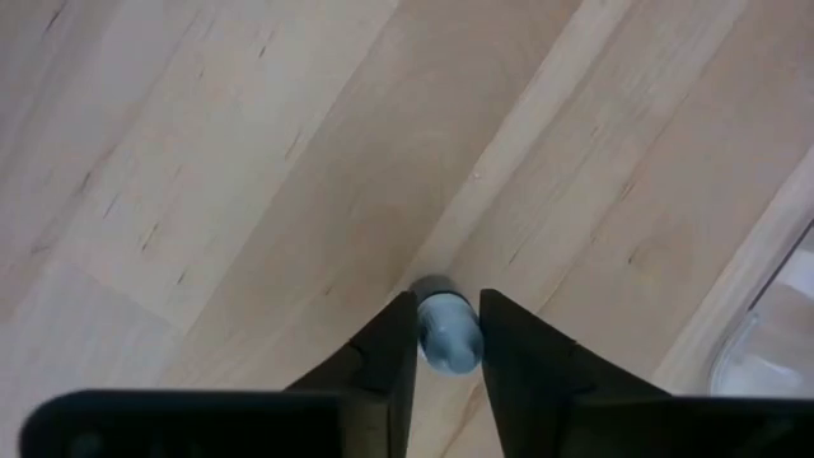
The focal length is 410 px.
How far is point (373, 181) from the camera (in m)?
0.129
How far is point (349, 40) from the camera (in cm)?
12.3
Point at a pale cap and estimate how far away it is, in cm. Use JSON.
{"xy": [448, 337], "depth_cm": 9.8}
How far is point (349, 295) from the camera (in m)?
0.132
